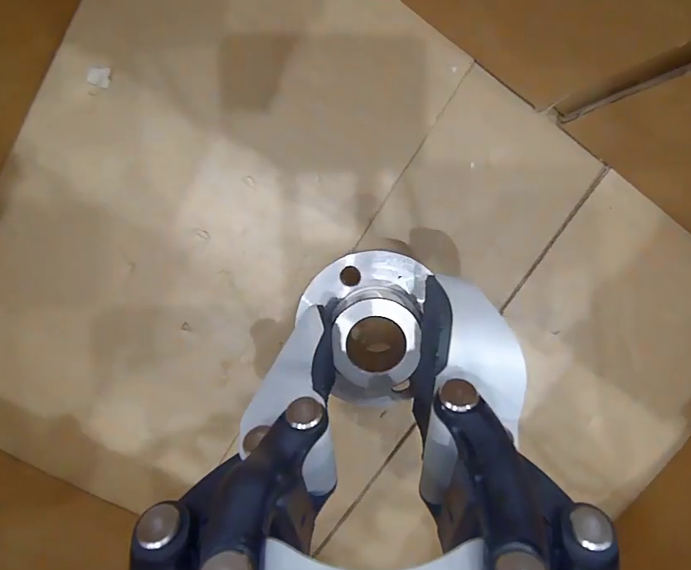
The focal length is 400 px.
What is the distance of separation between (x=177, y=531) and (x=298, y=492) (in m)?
0.022

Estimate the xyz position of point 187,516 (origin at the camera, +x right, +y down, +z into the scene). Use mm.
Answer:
(-29, 43, 76)

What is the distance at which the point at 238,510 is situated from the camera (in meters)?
0.072

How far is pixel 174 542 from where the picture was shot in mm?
72

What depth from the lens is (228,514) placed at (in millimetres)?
72

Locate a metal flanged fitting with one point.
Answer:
[373, 341]

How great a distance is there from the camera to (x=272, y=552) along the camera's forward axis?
6.7 centimetres

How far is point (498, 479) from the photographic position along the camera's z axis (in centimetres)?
7.2

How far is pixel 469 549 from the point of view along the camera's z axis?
0.064 m

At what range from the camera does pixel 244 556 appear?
6.4 centimetres

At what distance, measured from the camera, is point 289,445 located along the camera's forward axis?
8.3 cm

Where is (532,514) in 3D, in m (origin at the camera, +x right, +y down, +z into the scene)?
(0.033, 0.042, 0.067)
